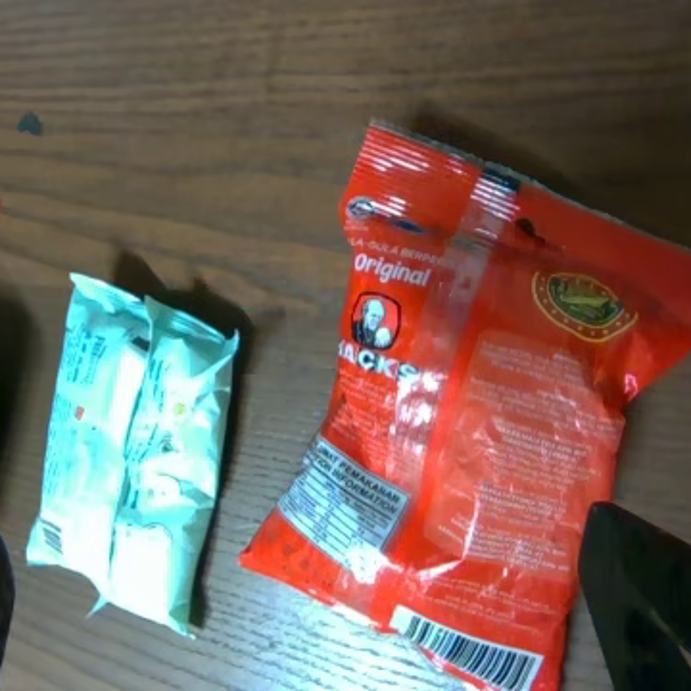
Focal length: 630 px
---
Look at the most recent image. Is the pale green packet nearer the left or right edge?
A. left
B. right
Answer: A.
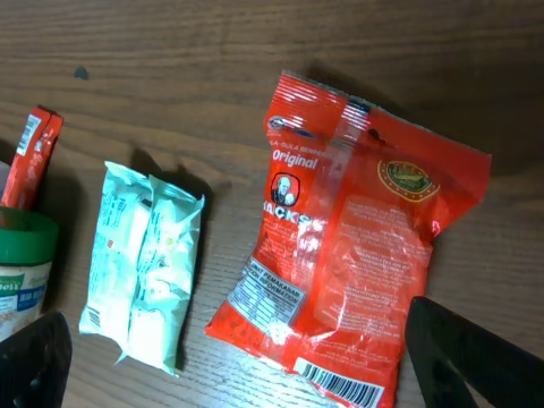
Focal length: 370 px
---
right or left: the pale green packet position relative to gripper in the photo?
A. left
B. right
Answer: A.
